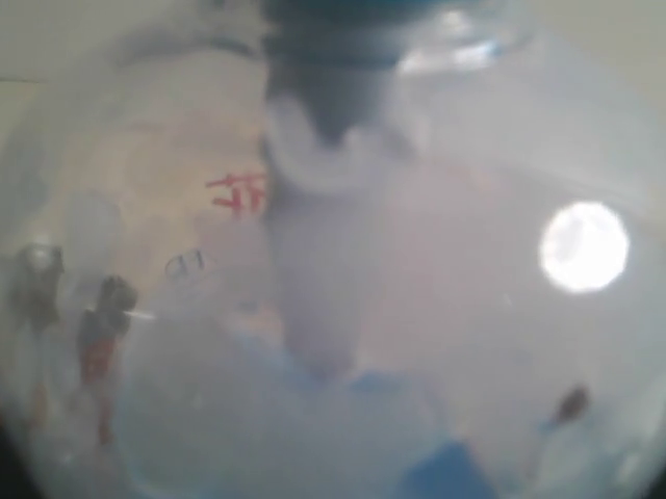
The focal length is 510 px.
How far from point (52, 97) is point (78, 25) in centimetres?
7.3

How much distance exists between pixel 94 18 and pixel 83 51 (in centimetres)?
3.3

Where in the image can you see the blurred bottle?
[333, 261]

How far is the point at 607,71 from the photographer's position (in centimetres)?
44.2

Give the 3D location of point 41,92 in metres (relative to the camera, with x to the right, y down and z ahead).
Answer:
(-0.249, -0.117, 0.445)

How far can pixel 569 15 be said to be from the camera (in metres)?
0.420

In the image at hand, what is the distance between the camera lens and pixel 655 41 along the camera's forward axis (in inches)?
16.79

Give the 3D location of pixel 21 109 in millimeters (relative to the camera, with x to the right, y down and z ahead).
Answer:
(-257, -98, 430)

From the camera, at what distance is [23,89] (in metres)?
0.459

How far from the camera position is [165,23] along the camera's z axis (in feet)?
1.416

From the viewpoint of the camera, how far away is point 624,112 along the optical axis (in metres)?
0.430

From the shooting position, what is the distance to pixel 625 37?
42.7cm

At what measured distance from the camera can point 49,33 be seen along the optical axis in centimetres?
45.2
